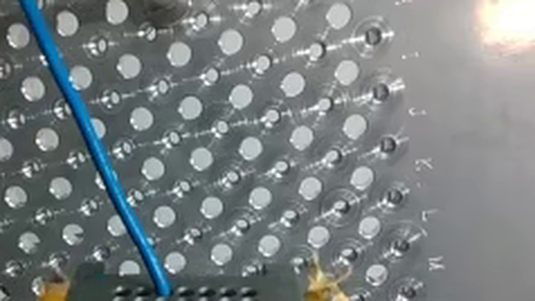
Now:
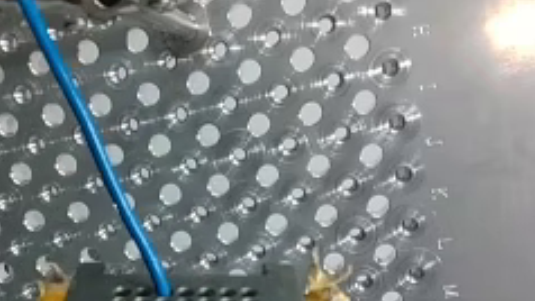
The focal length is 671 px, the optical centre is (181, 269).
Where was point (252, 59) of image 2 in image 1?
[234, 29]
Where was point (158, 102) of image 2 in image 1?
[139, 74]
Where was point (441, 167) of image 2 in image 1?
[425, 137]
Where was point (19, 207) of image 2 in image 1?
[0, 184]
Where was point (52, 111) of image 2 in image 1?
[32, 84]
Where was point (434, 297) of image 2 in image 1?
[420, 270]
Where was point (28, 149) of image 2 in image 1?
[8, 124]
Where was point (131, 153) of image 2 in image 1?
[112, 127]
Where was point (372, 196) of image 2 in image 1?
[356, 168]
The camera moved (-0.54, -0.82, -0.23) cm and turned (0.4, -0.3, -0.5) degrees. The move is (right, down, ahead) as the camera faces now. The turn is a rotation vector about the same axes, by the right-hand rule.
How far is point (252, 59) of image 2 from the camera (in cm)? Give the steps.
In image 1: (234, 29)
Lens distortion: small
Without the rotation = (234, 29) rotated by (-0.4, 0.3, 0.5) degrees = (239, 35)
Shift in y = 35 - 59 = -24 px
Pixels from centre = 35 - 269 = -234 px
Depth = (focal length * move down - pixels from centre * move ahead) / shift = (671 * (-0.82) - (-234) * (-0.23)) / (-24) = (-550.22 - 53.82) / (-24) = -604.04 / (-24) = 25.2 cm
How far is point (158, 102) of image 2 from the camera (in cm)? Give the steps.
In image 1: (139, 74)
Lens distortion: small
Without the rotation = (139, 74) rotated by (-0.4, 0.3, 0.5) degrees = (144, 79)
Shift in y = 79 - 102 = -23 px
Pixels from centre = 79 - 269 = -190 px
Depth = (focal length * move down - pixels from centre * move ahead) / shift = (671 * (-0.82) - (-190) * (-0.23)) / (-23) = (-550.22 - 43.7) / (-23) = -593.92 / (-23) = 25.8 cm
